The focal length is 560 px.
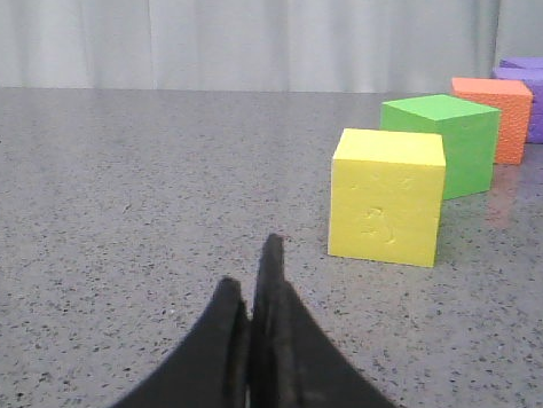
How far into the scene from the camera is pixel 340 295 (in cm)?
29.6

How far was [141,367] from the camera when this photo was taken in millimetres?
244

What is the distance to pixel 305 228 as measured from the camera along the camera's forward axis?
0.368m

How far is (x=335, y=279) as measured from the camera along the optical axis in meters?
0.311

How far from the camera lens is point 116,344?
0.259m

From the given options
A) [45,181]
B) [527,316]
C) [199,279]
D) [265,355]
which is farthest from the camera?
[45,181]

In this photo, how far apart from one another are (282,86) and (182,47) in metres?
0.142

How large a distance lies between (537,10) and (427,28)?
12.7 cm

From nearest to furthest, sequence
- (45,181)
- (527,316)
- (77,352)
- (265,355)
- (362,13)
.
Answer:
(265,355)
(77,352)
(527,316)
(45,181)
(362,13)

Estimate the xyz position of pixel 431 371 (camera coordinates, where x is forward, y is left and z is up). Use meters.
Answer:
(0.242, -0.068, -0.071)

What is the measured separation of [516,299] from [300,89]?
0.512 meters

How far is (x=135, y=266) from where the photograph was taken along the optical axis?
32.4 centimetres

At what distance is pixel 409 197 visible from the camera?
309 millimetres

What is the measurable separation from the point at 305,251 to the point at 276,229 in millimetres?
35

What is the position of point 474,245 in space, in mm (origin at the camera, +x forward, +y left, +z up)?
(348, -124, -25)

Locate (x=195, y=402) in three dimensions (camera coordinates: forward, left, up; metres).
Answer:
(0.071, 0.010, -0.025)

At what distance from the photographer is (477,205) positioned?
0.403m

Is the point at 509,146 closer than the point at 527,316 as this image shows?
No

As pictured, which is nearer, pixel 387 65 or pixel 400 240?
pixel 400 240

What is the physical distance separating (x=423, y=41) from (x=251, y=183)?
1.290 feet

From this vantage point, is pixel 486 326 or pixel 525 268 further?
pixel 525 268

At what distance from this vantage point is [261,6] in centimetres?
71.8

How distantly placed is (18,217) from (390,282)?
0.252 m
